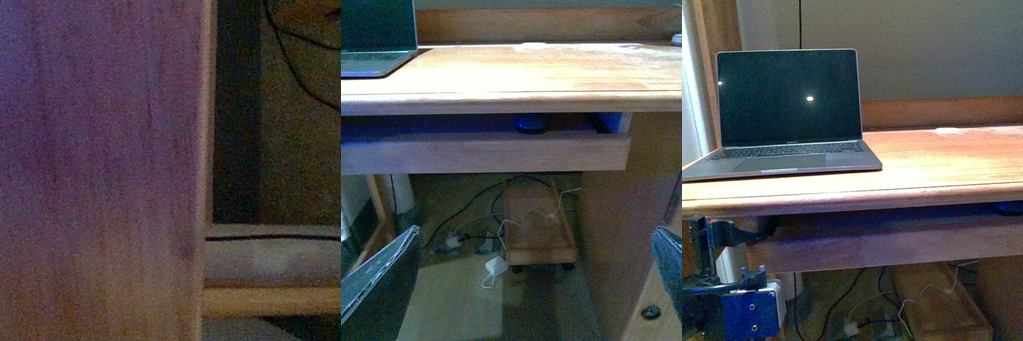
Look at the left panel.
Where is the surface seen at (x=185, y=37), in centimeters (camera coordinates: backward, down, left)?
(-8.1, -2.1, -0.2)

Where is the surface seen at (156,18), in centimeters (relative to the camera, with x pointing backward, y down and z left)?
(-8.0, -2.4, 0.2)

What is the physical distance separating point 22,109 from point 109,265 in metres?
0.027

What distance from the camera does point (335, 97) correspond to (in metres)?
0.980

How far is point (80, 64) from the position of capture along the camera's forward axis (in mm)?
77

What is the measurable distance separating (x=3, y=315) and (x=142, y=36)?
48mm

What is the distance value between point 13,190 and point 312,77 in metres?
1.031

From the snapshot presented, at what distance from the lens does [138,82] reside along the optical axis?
0.261 feet

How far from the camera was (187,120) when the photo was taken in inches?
3.23

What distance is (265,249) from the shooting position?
70.2cm

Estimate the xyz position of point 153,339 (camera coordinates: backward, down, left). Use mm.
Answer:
(-82, 26, 3)

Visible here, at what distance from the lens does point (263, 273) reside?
703 millimetres

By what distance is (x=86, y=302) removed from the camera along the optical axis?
0.258ft

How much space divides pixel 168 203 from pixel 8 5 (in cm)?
3.9

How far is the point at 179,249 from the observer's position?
8.3 cm

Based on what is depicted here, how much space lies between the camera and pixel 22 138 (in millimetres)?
74
